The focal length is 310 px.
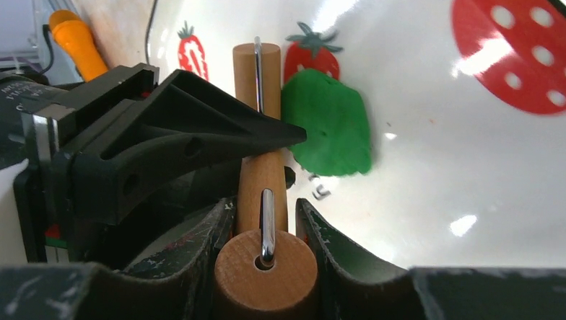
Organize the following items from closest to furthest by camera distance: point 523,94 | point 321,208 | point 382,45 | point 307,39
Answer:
point 523,94
point 382,45
point 307,39
point 321,208

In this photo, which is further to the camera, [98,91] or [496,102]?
[496,102]

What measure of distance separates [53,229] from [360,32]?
16.9cm

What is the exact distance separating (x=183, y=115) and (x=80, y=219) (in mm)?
70

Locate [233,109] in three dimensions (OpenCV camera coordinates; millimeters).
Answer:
(-27, -28, 171)

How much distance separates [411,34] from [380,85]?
30mm

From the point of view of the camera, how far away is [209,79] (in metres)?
0.284

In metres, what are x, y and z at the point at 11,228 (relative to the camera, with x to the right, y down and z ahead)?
(-0.081, 0.020, 0.089)

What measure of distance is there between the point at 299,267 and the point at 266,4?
7.66 inches

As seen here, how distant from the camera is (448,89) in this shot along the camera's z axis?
0.153 m

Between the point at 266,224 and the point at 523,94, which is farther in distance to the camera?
the point at 523,94

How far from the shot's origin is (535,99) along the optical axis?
13.2 cm

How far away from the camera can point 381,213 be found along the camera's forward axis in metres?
0.202

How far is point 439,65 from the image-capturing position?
15.3 cm

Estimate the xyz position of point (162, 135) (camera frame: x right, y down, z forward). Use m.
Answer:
(-0.047, -0.009, 0.120)

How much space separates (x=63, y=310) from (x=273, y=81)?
16.8 cm

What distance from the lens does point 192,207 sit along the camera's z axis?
15.2cm

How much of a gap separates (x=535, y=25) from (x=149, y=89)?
0.564 feet

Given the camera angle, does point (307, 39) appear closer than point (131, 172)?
No

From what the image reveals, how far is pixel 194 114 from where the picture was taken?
0.153 m

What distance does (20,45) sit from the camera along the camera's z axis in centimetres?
65.2

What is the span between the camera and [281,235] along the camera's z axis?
0.095m

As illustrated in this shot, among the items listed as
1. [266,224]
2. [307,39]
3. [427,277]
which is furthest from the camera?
[307,39]
